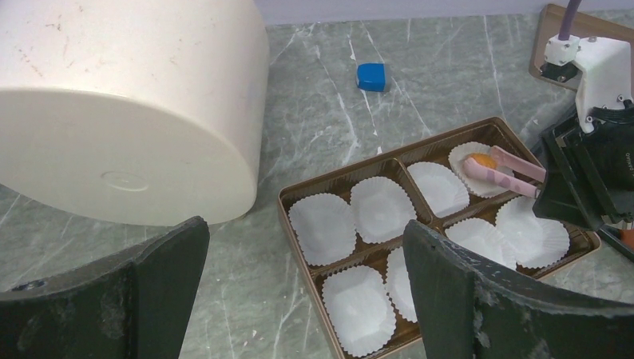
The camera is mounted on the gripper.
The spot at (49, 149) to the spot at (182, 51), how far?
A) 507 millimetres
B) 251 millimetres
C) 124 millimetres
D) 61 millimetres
C
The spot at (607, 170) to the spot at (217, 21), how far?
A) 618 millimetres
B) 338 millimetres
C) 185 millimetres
B
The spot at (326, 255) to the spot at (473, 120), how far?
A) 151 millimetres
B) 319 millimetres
B
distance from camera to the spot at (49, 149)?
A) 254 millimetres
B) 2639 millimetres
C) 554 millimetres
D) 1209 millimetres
A
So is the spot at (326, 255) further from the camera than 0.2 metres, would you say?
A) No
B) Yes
B
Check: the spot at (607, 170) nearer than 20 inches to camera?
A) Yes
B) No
A
